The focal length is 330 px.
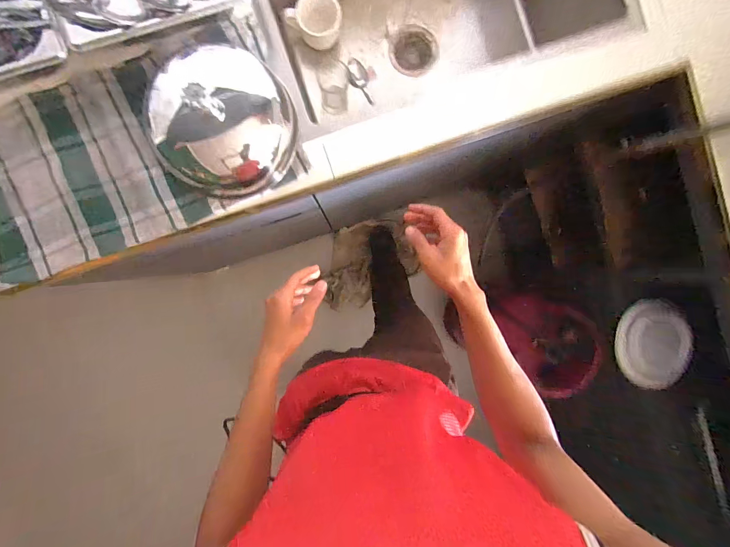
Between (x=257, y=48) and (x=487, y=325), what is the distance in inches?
21.20

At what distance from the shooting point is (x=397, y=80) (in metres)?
0.747

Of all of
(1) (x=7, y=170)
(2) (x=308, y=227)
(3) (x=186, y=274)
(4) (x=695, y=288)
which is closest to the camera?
(1) (x=7, y=170)

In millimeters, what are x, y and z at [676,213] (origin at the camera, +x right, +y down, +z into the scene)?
(624, -120, 664)

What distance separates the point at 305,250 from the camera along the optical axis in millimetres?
1374

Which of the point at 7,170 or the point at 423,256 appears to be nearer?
the point at 423,256

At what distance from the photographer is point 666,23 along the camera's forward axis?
0.672m

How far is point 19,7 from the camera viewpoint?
467mm

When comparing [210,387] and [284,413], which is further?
[210,387]

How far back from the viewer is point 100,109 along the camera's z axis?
19.99 inches

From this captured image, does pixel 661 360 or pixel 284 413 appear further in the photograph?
pixel 661 360

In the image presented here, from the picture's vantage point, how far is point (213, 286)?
1.248 meters

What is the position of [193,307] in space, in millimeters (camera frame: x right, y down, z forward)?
(-620, 121, 1194)

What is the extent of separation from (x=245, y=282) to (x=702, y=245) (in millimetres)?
1314

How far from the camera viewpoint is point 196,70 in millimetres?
498

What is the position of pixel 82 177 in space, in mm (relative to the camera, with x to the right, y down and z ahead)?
(-444, -151, 520)

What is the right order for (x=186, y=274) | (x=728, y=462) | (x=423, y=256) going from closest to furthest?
(x=423, y=256) < (x=728, y=462) < (x=186, y=274)

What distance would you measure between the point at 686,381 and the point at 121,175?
4.110 feet

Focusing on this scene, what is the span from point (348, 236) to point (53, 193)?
951mm

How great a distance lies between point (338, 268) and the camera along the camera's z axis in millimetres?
1369

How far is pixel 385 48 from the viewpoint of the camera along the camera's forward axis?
0.749 m

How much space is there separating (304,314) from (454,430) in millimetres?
271

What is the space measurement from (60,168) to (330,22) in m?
0.565
